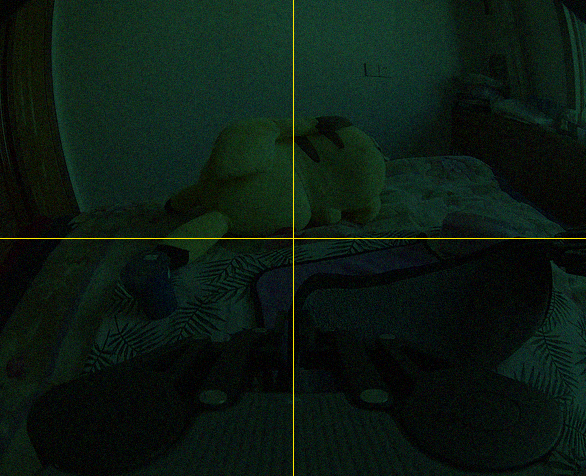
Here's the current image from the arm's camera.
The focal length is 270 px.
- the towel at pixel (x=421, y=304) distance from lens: 186 millimetres
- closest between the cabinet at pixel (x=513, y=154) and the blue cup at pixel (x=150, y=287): the blue cup
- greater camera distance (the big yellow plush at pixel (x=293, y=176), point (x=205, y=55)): point (x=205, y=55)
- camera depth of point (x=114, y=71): 987 millimetres
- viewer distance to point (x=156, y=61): 1037 millimetres
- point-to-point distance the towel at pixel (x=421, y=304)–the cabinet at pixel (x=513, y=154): 1512 millimetres
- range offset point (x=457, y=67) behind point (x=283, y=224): 779 millimetres
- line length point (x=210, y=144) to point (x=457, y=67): 1698 millimetres
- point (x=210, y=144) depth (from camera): 1364 millimetres
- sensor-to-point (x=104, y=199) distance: 1368 millimetres
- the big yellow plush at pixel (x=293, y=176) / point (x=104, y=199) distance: 1485 millimetres
